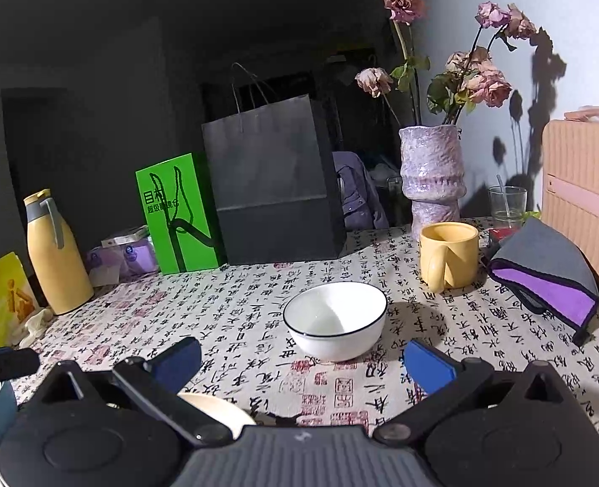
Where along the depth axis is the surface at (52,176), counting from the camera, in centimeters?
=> 248.7 cm
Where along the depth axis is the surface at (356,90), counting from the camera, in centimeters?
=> 292.9 cm
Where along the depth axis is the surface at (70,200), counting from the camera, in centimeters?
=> 269.2 cm
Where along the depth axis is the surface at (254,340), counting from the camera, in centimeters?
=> 41.5 cm
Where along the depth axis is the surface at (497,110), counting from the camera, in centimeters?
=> 80.9 cm
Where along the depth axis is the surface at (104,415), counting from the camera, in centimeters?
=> 5.2 cm
